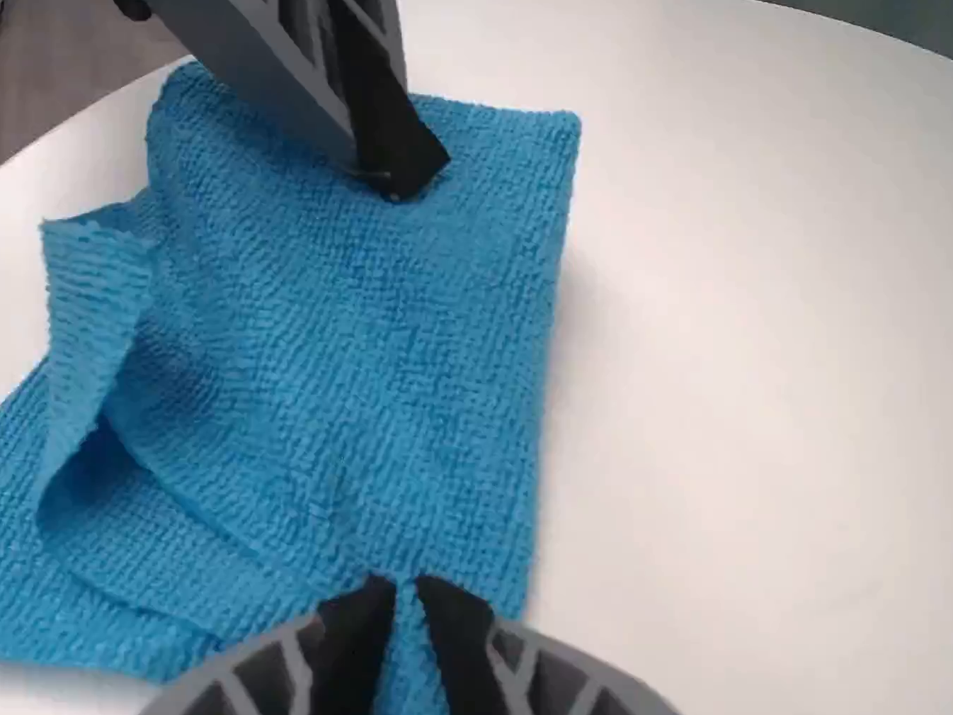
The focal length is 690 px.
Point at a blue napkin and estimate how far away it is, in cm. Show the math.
Position in the image: (282, 400)
Opposite edges: (49, 333), (537, 452)
Span in pixels = sqrt((537 - 49)**2 + (452 - 333)**2) = 502 px
Physical span ~ 9.6 cm
Depth = focal length * physical span / span in pixels = 690 * 9.6 / 502 = 13.2 cm
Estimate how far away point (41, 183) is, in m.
0.197
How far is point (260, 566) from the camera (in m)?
0.120
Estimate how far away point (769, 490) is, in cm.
15.0
